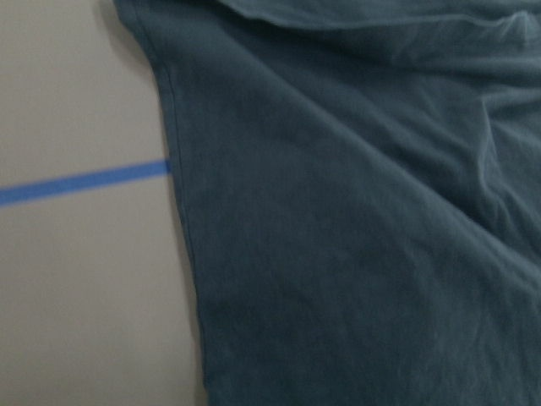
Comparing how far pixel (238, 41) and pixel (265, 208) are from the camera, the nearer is pixel (265, 208).
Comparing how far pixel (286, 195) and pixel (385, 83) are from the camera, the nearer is pixel (286, 195).
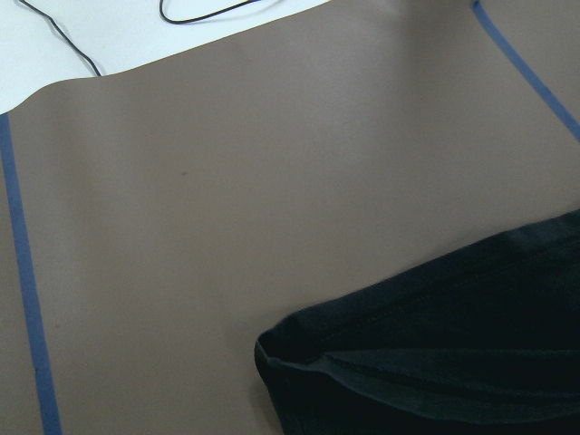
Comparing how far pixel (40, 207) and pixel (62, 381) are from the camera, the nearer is pixel (62, 381).
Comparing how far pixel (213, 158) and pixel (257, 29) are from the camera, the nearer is pixel (213, 158).
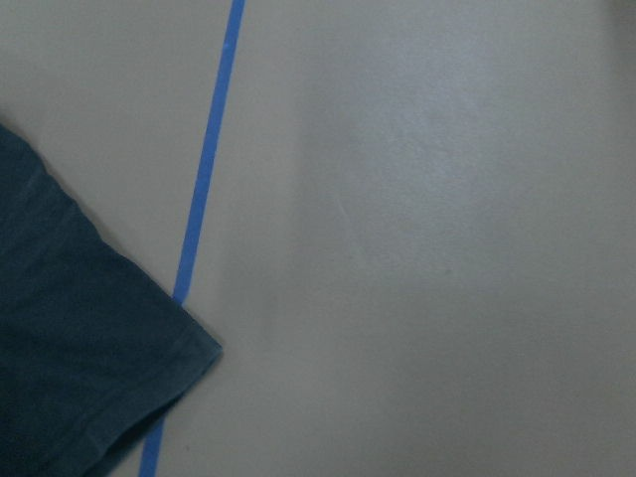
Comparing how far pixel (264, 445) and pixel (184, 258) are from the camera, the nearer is pixel (264, 445).
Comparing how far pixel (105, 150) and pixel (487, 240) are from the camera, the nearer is pixel (487, 240).
